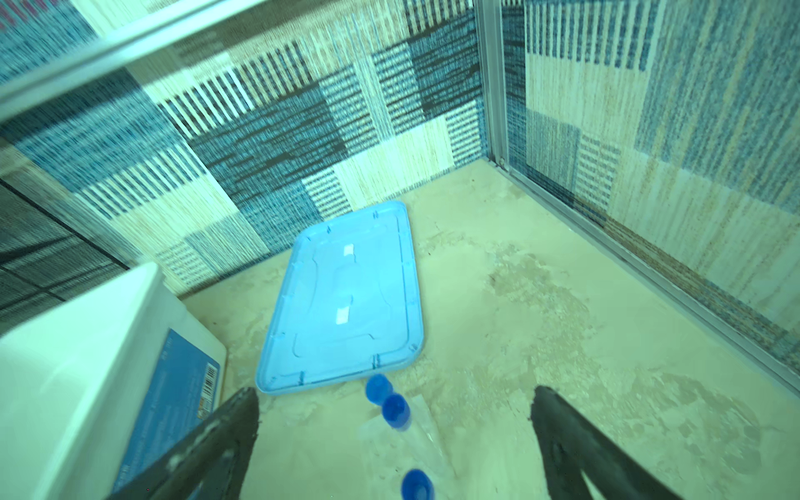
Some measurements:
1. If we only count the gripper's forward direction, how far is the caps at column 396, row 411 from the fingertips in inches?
1.8 inches
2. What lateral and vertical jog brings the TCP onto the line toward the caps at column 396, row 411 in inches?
0.1 inches to the right / 2.6 inches down
